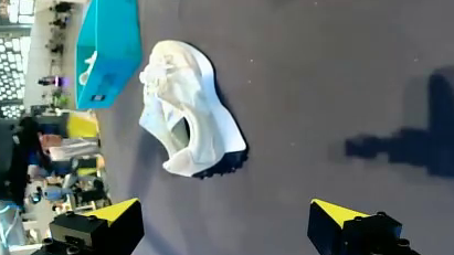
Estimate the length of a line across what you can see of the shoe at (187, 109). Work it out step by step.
True size ≈ 13.5 cm
Edges: (145, 128), (218, 96)
Size in the image = √((218 − 145)² + (128 − 96)²) = 80 px
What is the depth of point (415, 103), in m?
0.190
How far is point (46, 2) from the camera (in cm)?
521.4
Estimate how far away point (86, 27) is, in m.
0.738
